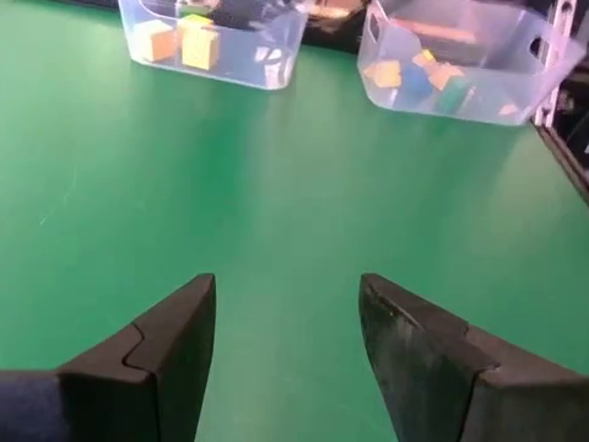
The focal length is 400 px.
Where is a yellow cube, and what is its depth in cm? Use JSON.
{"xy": [152, 32], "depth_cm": 39.6}
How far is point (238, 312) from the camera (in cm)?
22.9
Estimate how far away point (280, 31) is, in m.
0.38
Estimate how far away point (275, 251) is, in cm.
26.5
